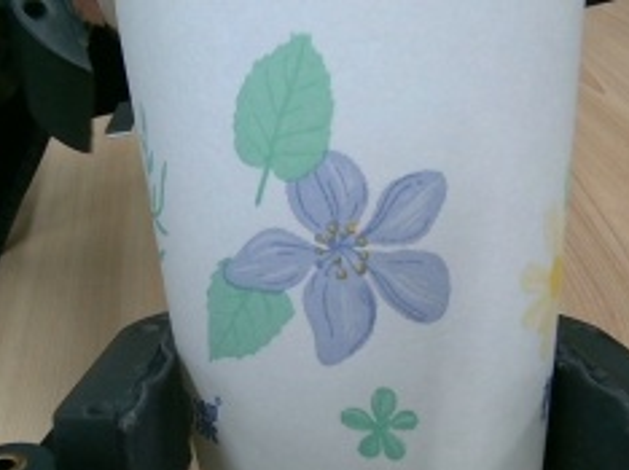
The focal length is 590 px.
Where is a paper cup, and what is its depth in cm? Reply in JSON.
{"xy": [353, 127], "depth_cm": 6.1}
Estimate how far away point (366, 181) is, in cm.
6.3
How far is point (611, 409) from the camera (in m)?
0.072
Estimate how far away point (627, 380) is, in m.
0.075
